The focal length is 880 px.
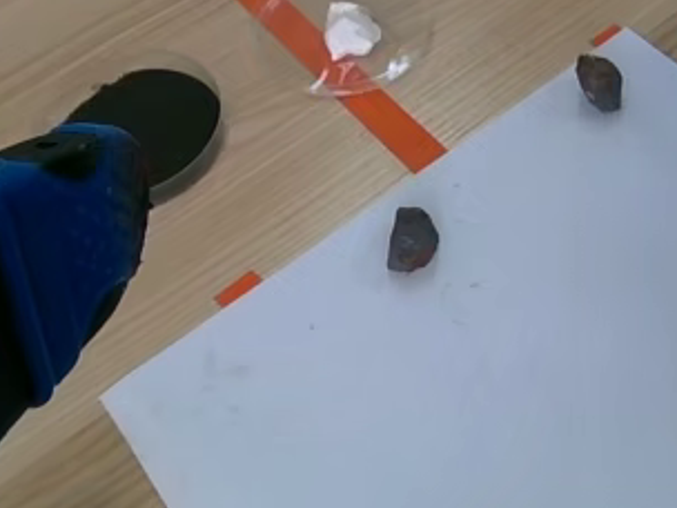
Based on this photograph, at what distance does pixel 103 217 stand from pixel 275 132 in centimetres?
30.9

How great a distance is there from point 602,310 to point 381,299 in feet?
0.291

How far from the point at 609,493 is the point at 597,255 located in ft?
0.320

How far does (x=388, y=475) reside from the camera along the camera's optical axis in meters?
0.325

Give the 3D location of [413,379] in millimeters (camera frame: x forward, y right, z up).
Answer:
(342, 29, -48)

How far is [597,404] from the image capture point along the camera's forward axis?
12.85 inches

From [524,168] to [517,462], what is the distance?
0.131m

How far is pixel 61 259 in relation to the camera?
0.102 meters

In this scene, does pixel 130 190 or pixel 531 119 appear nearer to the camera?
pixel 130 190

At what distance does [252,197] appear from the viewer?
0.396 metres

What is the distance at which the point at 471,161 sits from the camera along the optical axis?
0.390 meters

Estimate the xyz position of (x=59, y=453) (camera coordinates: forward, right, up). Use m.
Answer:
(0.347, -0.104, -0.074)

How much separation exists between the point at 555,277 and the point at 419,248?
57 millimetres

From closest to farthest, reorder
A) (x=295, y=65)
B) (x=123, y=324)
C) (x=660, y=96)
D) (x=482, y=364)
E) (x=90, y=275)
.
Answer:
(x=90, y=275) → (x=482, y=364) → (x=123, y=324) → (x=660, y=96) → (x=295, y=65)

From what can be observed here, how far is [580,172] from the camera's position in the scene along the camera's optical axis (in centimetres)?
38.0

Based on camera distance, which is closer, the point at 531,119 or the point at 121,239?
the point at 121,239

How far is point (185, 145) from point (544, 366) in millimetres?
190

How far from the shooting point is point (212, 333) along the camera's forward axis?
36.4 centimetres

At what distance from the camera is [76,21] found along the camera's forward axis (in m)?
0.469

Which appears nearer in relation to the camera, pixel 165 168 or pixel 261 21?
pixel 165 168

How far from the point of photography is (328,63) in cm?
42.9

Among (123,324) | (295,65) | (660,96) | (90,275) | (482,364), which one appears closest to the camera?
(90,275)

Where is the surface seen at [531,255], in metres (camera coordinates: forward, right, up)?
(0.362, 0.081, 0.000)
